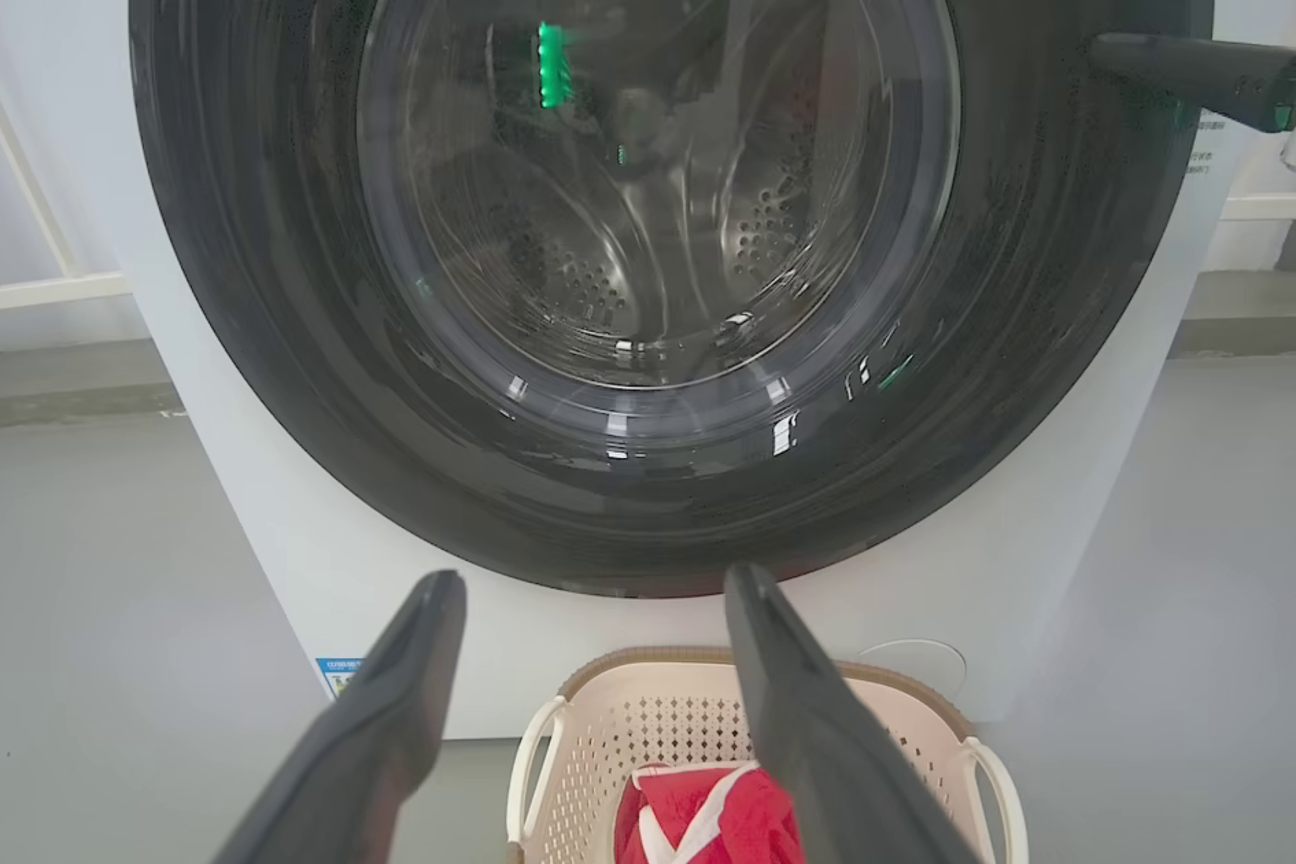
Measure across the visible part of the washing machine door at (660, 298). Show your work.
True size: about 45.7 cm
Edges: (198, 298), (1130, 298)
Size in pixels = 1130 - 198 = 932 px
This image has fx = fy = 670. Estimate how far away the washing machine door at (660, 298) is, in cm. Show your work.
Distance from the camera = focal length * true size / size in pixels = 670 * 45.7 / 932 = 32.9 cm
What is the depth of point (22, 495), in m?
1.066
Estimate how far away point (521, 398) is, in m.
0.429
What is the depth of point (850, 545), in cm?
40.9
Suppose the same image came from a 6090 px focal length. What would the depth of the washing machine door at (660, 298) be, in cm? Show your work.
Distance from the camera = focal length * true size / size in pixels = 6090 * 45.7 / 932 = 298.6 cm
